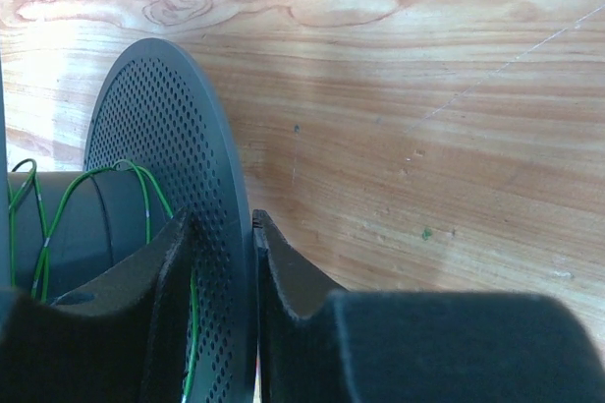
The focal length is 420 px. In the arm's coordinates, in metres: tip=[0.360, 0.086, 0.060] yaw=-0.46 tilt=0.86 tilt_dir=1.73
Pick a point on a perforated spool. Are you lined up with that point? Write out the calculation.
Perforated spool: pixel (159, 120)
Where the gripper would land, going straight down: (226, 220)
Gap right in the picture: about -0.039 m
Gap up in the picture: about 0.032 m
Picture right, in the arm's axes = (cos(yaw), sin(yaw)) = (cos(-0.46), sin(-0.46)) = (0.896, -0.444)
Picture up, in the arm's axes = (-sin(yaw), cos(yaw)) = (0.444, 0.896)
Move = gap right * picture right + gap up * picture up = -0.039 * (0.896, -0.444) + 0.032 * (0.444, 0.896) = (-0.021, 0.046) m
Target = tip + move = (0.360, 0.086) + (-0.021, 0.046) = (0.339, 0.132) m
Length of the move = sqrt((-0.021)^2 + 0.046^2) = 0.051 m
Lined up (within 0.02 m)? 0.051 >= 0.02, so no
